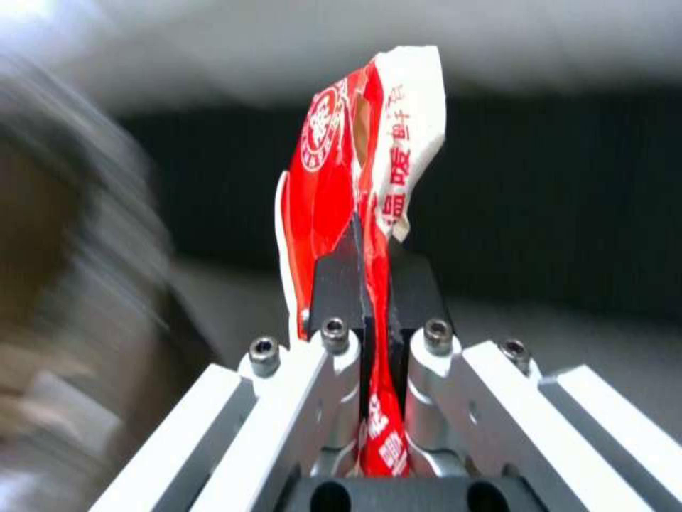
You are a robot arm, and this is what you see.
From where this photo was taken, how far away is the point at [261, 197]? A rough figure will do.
The point at [261, 197] sits about 0.27m away.

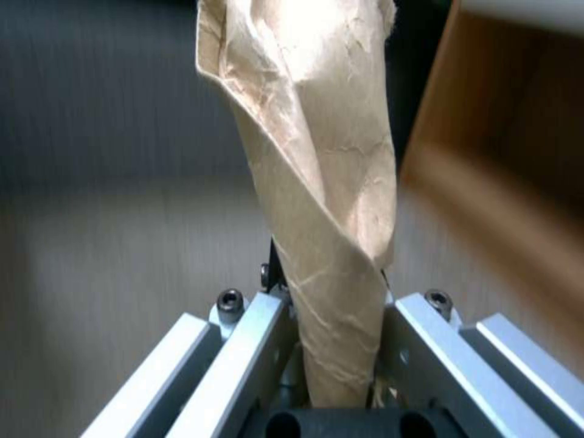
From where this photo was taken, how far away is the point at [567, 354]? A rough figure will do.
The point at [567, 354] sits about 0.35m away.

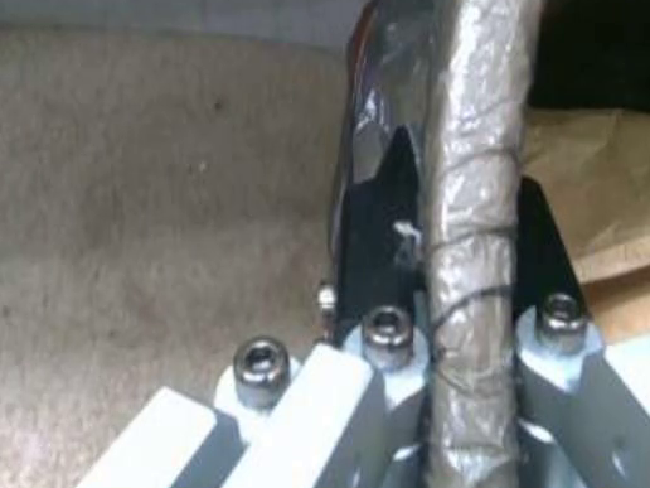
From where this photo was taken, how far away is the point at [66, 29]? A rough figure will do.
The point at [66, 29] sits about 0.57m away.

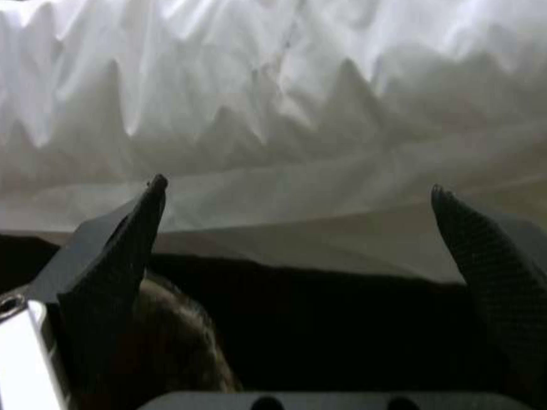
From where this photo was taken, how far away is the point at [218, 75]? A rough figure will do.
The point at [218, 75] sits about 0.20m away.

